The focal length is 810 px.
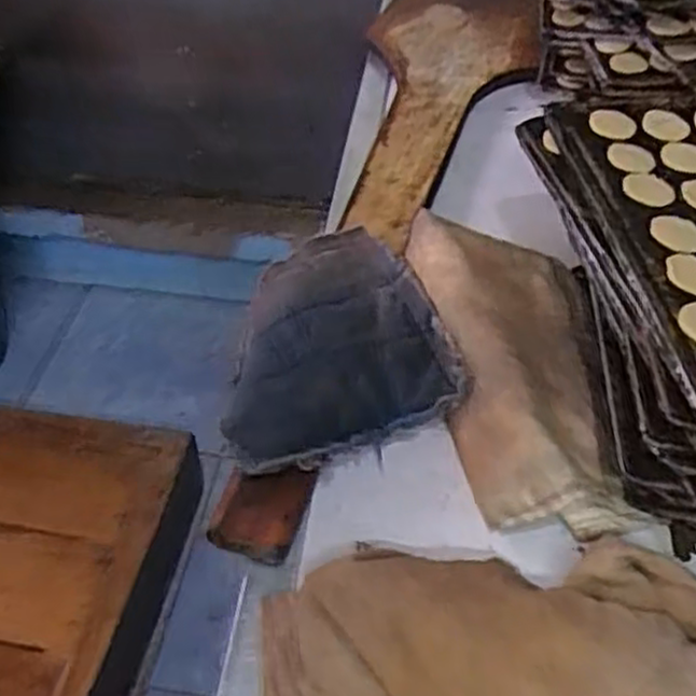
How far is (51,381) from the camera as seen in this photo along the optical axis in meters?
1.731

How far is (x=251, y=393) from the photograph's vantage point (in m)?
0.521

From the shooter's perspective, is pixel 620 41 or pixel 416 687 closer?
pixel 416 687

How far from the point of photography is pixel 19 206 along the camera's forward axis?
1490mm

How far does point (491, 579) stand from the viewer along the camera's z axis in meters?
0.430

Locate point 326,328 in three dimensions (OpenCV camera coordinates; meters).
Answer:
(-0.015, -0.014, 0.561)

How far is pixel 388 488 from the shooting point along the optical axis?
509mm

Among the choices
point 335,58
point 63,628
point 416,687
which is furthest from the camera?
point 335,58

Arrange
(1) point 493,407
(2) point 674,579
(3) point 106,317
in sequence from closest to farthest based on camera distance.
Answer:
(2) point 674,579 → (1) point 493,407 → (3) point 106,317

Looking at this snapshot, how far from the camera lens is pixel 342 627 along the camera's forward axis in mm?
412

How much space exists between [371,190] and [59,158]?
3.409ft

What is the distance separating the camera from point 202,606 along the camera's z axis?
47.08 inches

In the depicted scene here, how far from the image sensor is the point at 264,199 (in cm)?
152.9

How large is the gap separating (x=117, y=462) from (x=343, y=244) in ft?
2.409

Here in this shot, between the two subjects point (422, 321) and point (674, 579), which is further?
point (422, 321)

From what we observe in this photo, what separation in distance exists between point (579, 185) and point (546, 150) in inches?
1.79

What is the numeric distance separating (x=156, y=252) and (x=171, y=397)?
0.282 meters

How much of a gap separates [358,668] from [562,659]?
0.098 m

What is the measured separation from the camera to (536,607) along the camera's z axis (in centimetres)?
41.4

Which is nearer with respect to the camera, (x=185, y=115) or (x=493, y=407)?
(x=493, y=407)

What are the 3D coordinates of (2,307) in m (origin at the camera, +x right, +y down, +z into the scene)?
(-0.741, -0.087, 1.712)

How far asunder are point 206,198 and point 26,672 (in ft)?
2.846

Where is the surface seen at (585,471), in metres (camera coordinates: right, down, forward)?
(0.143, 0.074, 0.495)
